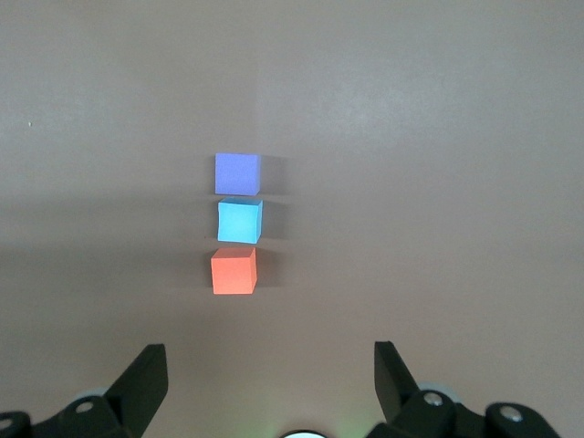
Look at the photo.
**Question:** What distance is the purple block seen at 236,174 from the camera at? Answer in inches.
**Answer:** 20.5

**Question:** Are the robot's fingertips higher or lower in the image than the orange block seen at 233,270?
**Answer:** lower

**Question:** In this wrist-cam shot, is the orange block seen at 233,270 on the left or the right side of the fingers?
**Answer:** left

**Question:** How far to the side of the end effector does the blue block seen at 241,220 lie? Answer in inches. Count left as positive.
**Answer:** 2.6

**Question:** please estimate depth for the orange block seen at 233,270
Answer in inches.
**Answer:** 21.9

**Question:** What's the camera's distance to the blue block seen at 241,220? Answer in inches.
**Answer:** 21.3

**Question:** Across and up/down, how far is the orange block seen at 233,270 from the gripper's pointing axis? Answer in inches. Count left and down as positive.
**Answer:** (3.2, 2.5)

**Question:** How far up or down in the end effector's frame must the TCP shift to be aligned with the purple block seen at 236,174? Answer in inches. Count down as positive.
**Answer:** -3.3

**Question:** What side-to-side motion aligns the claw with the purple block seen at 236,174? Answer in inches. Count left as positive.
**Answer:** 2.8

